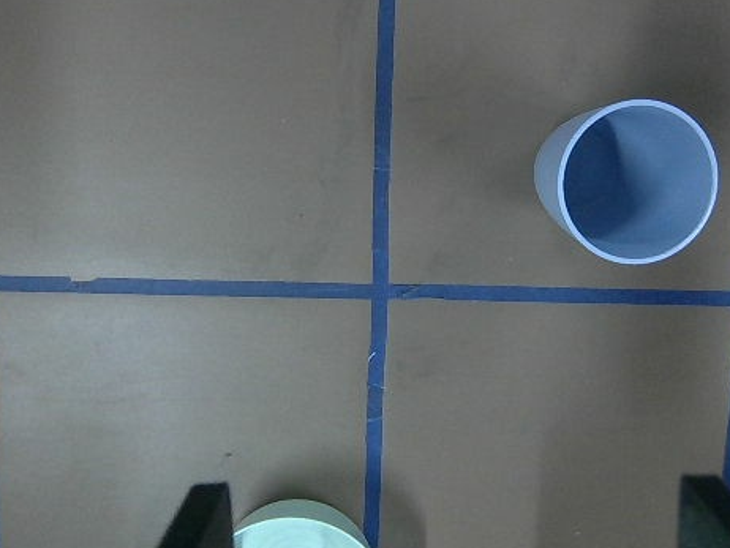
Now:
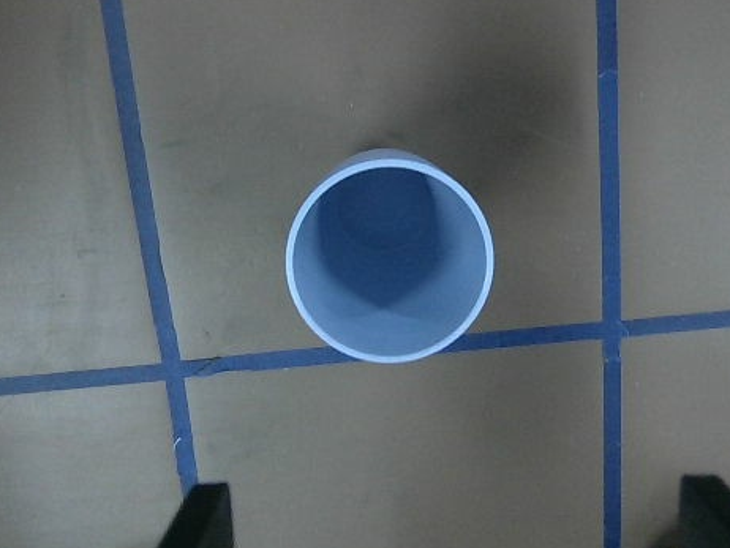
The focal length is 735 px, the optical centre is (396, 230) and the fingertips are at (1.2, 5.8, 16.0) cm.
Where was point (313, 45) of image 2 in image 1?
[541, 32]
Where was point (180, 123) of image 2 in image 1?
[424, 83]
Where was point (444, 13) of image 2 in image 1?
[647, 20]
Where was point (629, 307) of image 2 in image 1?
out of view
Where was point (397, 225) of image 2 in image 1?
[588, 186]
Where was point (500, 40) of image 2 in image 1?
[687, 46]
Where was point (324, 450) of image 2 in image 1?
[494, 378]
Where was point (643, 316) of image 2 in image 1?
out of view
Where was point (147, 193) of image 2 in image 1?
[387, 138]
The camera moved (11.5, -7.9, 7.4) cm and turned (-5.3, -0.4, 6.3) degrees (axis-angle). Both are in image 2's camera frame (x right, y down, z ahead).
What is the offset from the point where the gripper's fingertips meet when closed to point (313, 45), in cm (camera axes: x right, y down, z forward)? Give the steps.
In image 1: (541, 32)
Lens distortion: small
Without the rotation = (541, 32) rotated by (5.3, 0.4, -6.3) degrees = (524, -59)
Parallax in x = 524 − 313 = 211 px
Pixels from centre = 524 − 396 = 128 px
Depth = (focal length × move right − pixels from centre × move ahead) / parallax = (735 × 11.5 − 128 × 7.4) / 211 = (8452.5 − 947.2) / 211 = 7505.3 / 211 = 35.6 cm
Right of the camera = (x − centre x) × depth / focal length = (313 − 396) × 35.6 / 735 = -4.0 cm
Down from the camera = (y − centre y) × depth / focal length = (45 − 230) × 35.6 / 735 = -9.0 cm
From the fingertips = (right, down, depth) − fingertips = (-4.0, -9.0, 35.6) − (1.2, 5.8, 16.0) = (-5.2, -14.8, 19.6) cm
Between the fingers? no
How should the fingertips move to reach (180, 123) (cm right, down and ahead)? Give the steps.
In image 1: (424, 83)
Lens distortion: small
Without the rotation = (424, 83) rotated by (5.3, 0.4, -6.3) degrees = (409, 8)
Parallax in x = 409 − 180 = 229 px
Pixels from centre = 409 − 396 = 13 px
Depth = (focal length × move right − pixels from centre × move ahead) / parallax = (735 × 11.5 − 13 × 7.4) / 229 = (8452.5 − 96.2) / 229 = 8356.3 / 229 = 36.5 cm
Right of the camera = (x − centre x) × depth / focal length = (180 − 396) × 36.5 / 735 = -10.7 cm
Down from the camera = (y − centre y) × depth / focal length = (123 − 230) × 36.5 / 735 = -5.3 cm
From the fingertips = (right, down, depth) − fingertips = (-10.7, -5.3, 36.5) − (1.2, 5.8, 16.0) = (-11.9, -11.1, 20.5) cm
Between the fingers? no
